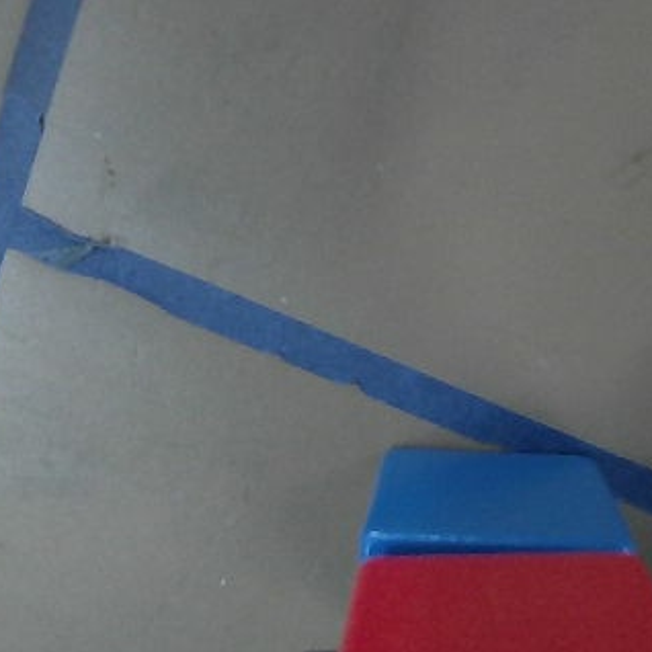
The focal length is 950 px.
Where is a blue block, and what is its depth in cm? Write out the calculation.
Pixel: (439, 501)
Edge pixels: (372, 504), (614, 498)
Apparent size = sqrt((614 - 372)^2 + (504 - 498)^2) = 242 px
Real size ≈ 4.7 cm
Depth = focal length * real size / apparent size = 950 * 4.7 / 242 = 18.5 cm
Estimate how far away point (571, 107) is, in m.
0.198
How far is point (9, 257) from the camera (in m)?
0.207
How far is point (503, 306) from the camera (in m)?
0.207
